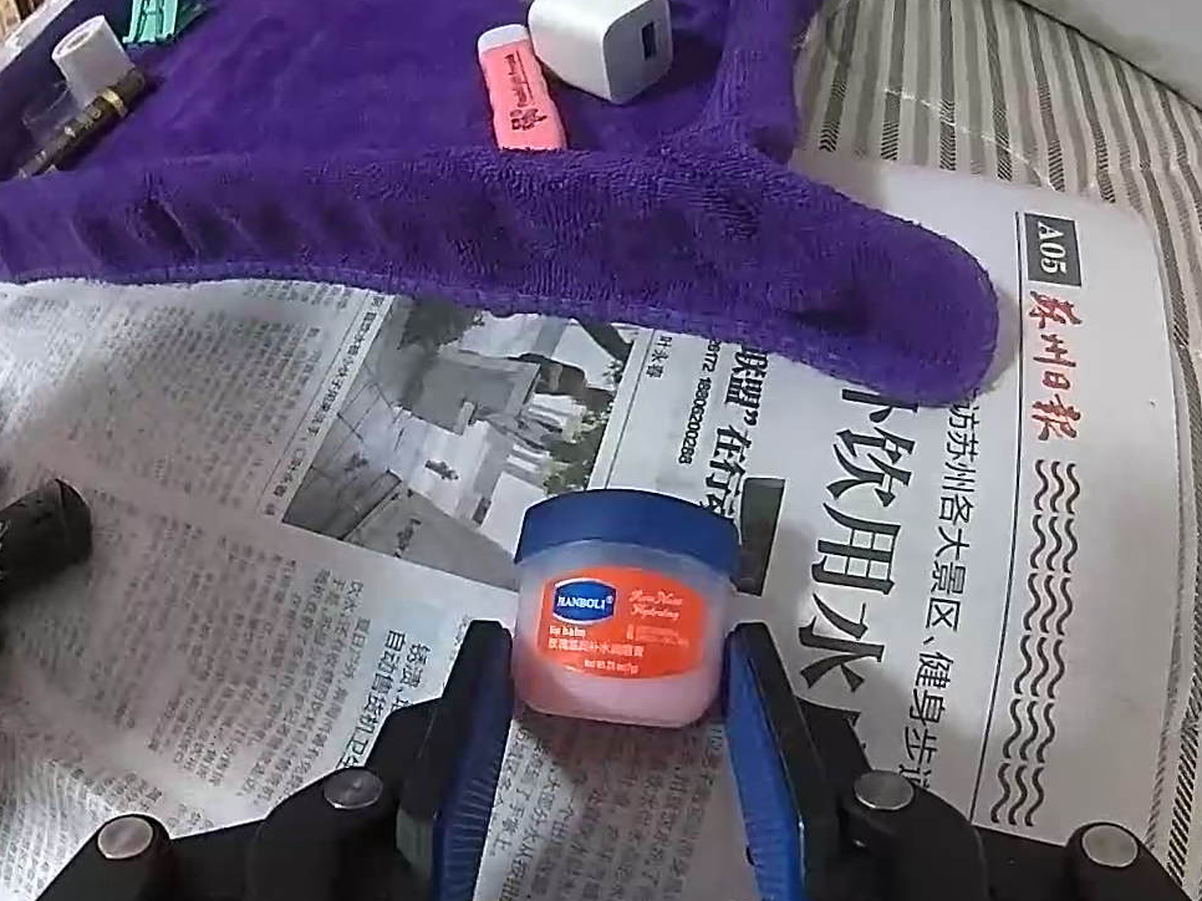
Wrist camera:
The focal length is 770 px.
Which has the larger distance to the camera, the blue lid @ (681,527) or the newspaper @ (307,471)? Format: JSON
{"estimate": "newspaper"}

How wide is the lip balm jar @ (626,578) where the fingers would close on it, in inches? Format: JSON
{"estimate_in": 1.3}

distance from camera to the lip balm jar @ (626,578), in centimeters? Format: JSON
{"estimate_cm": 11.2}

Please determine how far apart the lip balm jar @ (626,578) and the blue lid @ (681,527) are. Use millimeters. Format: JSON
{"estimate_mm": 12}

